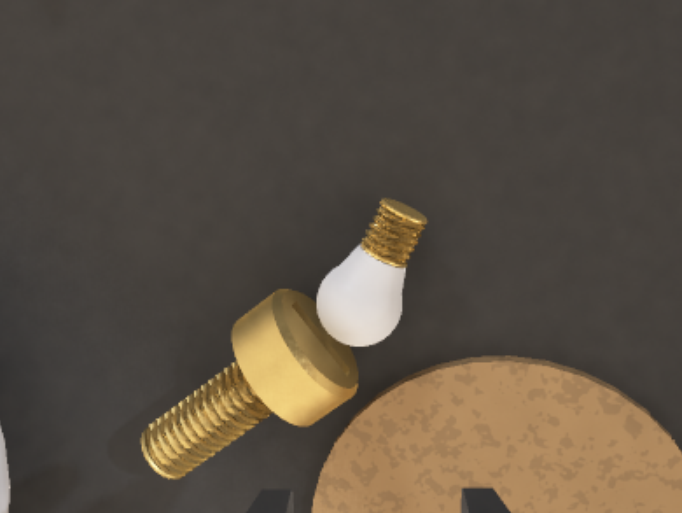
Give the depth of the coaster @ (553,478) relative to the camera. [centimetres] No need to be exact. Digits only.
18
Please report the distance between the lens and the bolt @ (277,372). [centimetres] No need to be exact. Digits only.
16
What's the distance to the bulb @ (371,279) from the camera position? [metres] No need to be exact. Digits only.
0.16
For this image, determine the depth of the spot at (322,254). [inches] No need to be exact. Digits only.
7
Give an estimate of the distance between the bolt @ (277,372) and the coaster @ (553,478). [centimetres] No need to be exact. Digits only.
8
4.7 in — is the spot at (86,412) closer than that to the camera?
No
